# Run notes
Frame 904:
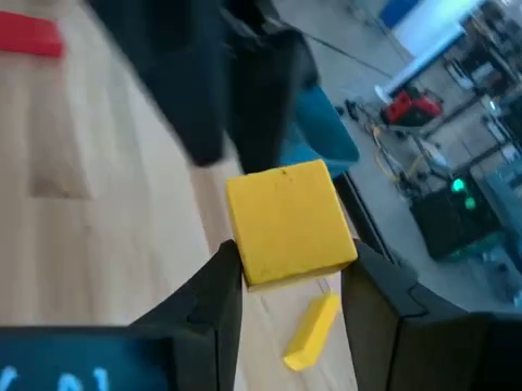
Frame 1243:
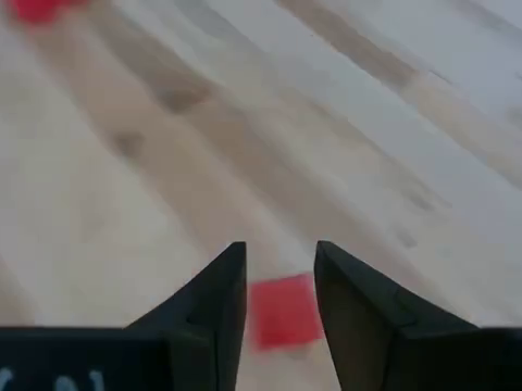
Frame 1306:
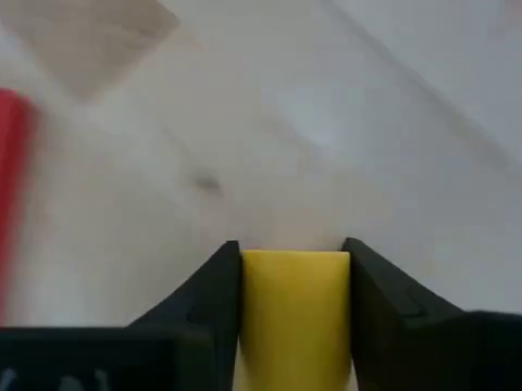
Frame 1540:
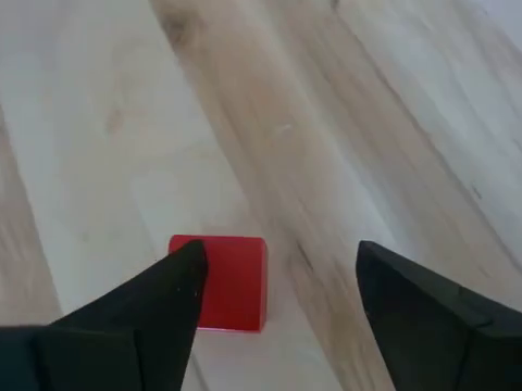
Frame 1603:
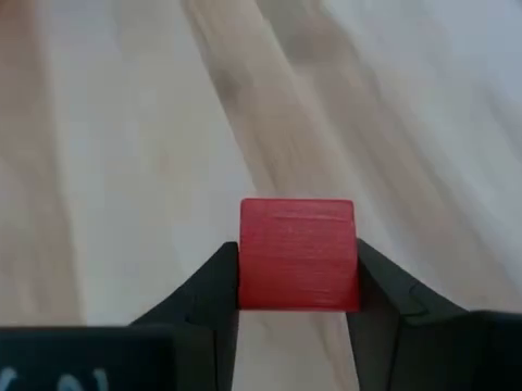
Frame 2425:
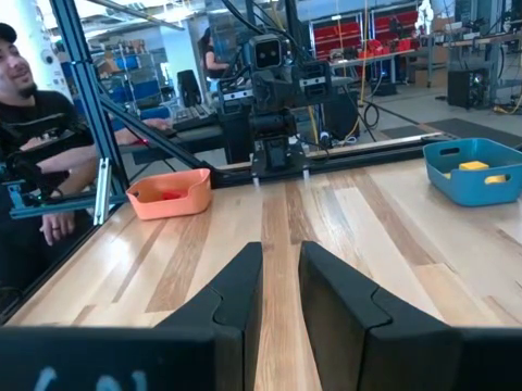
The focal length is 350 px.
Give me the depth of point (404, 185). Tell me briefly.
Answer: Point (404, 185) sits 0.626 m from the camera.
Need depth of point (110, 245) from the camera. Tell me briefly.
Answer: The scene depth at point (110, 245) is 0.580 m.
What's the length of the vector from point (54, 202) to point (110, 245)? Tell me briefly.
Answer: The Euclidean distance from point (54, 202) to point (110, 245) measures 0.315 m.
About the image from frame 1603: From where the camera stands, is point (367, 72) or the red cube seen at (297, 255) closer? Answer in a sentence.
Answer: Weighing point (367, 72) against the red cube seen at (297, 255) for camera distance, the nearer is the red cube seen at (297, 255).
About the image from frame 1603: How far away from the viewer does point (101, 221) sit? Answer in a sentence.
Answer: Judging by eye, point (101, 221) is 0.154 m from the camera.
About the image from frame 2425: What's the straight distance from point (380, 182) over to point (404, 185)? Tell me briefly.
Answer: distance from point (380, 182) to point (404, 185) is roughly 0.044 m
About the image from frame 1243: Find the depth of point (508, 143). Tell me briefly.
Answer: The camera sees point (508, 143) at a depth of 0.231 m.
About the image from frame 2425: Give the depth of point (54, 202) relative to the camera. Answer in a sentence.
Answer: The estimated depth of point (54, 202) from the camera is 0.790 m.
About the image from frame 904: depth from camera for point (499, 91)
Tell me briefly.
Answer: Point (499, 91) lies at roughly 3.372 m from the camera.
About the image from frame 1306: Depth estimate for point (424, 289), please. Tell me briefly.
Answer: Point (424, 289) has a depth from the camera of 0.075 m.
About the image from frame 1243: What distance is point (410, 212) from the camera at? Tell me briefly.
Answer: Looking through the camera, point (410, 212) is about 0.208 m away.
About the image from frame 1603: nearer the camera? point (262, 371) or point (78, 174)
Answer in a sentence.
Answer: Between point (262, 371) and point (78, 174), the one more in the foreground is point (262, 371).
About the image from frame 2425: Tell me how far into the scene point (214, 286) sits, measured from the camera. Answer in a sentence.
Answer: Relative to the camera, point (214, 286) sits at a depth of 0.073 m.
